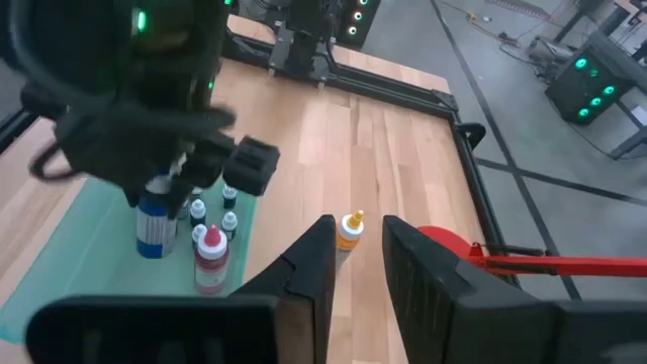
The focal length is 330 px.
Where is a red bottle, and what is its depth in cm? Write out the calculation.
Pixel: (212, 252)
Opposite edges: (195, 260), (226, 260)
Apparent size = 226 − 195 = 31 px
Actual size ≈ 3.0 cm
Depth = focal length × actual size ÷ apparent size = 330 × 3.0 ÷ 31 = 31.9 cm
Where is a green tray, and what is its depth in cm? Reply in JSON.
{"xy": [88, 263], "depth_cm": 36.2}
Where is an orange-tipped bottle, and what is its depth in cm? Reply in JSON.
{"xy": [351, 225], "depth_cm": 37.5}
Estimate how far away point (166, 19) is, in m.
0.151
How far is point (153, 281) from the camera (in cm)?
36.9
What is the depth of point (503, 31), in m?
4.397
